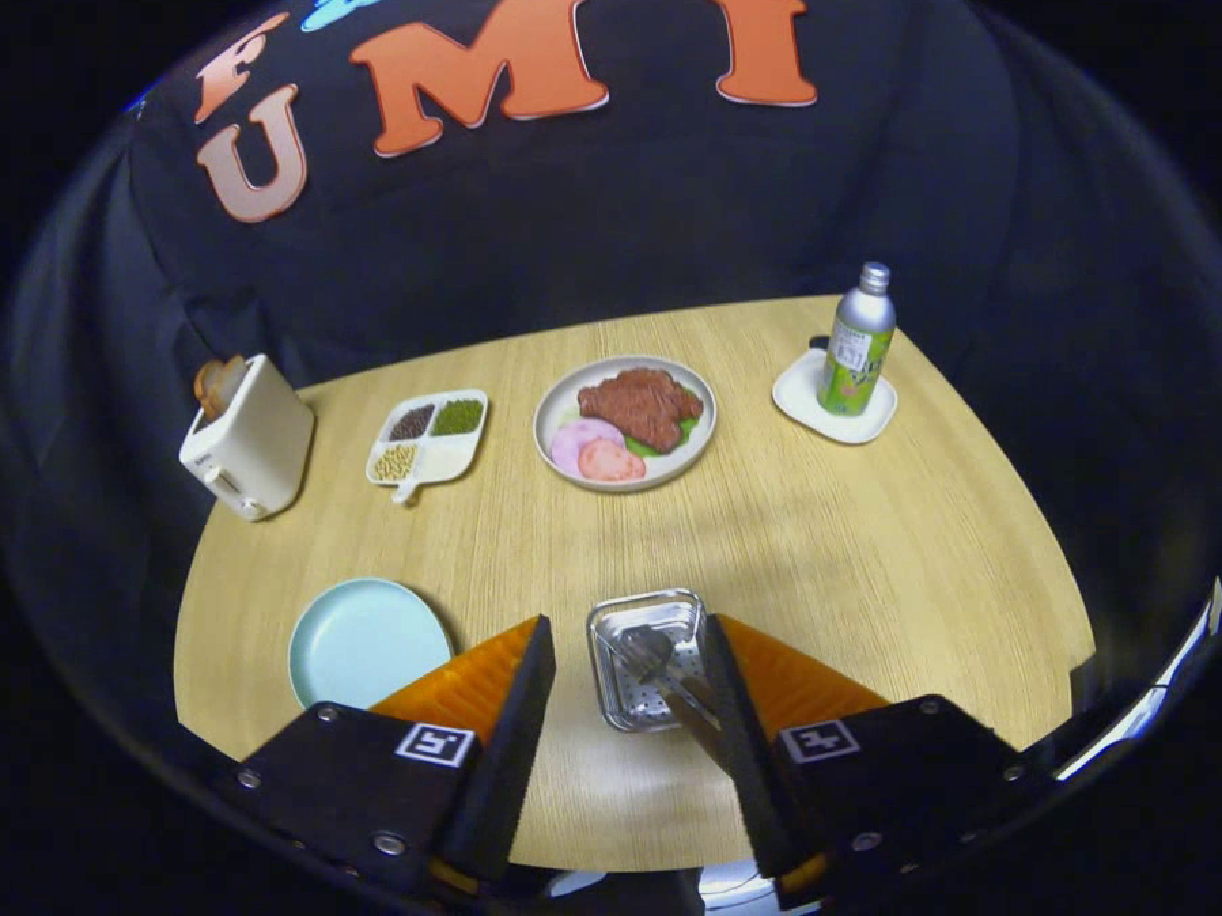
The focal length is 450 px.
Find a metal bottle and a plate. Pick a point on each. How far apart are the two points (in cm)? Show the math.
Metal bottle: pixel (863, 329), depth ≈ 37.1 cm
Plate: pixel (664, 465), depth ≈ 46.0 cm
Offset in the image plane ≈ 24.1 cm
Depth offset = 46.0 - 37.1 = 8.9 cm
Straight-line distance = √(offset in the image plane² + depth offset²) = √(24.1² + 8.9²) = 25.7 cm
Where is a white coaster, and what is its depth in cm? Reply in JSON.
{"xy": [797, 383], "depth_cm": 51.9}
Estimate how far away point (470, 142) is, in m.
0.47
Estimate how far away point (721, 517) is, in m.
0.41
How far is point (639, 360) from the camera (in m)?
0.56
